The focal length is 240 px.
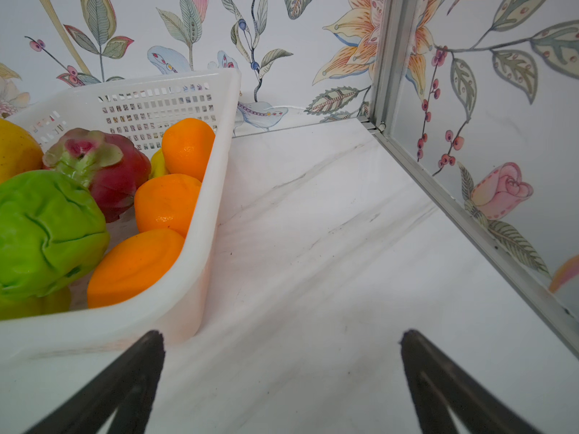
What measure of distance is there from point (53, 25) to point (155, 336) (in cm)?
48.1

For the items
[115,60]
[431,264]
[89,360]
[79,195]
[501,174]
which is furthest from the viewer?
[115,60]

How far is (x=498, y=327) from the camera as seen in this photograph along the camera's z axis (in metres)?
0.183

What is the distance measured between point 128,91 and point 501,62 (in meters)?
0.442

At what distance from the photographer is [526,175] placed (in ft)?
0.816

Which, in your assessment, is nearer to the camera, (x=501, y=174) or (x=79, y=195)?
(x=79, y=195)

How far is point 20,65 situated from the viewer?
343 mm

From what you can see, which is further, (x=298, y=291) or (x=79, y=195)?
(x=298, y=291)

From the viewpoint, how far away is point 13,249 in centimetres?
11.5

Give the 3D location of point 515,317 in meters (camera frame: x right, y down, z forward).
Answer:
(0.164, 0.068, 0.187)

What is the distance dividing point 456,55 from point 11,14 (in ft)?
1.964

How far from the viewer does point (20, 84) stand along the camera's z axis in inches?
14.05

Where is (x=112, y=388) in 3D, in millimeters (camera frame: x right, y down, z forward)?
(-50, 45, 68)

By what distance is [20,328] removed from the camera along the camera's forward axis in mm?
99

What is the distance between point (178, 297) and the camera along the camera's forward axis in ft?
0.340

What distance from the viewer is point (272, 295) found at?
8.16 inches

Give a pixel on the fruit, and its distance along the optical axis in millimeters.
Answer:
(53,210), 133 millimeters

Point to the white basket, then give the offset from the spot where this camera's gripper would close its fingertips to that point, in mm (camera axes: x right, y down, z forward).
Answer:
[211, 188], offset (-43, -63, 50)

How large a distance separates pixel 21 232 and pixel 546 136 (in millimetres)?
392
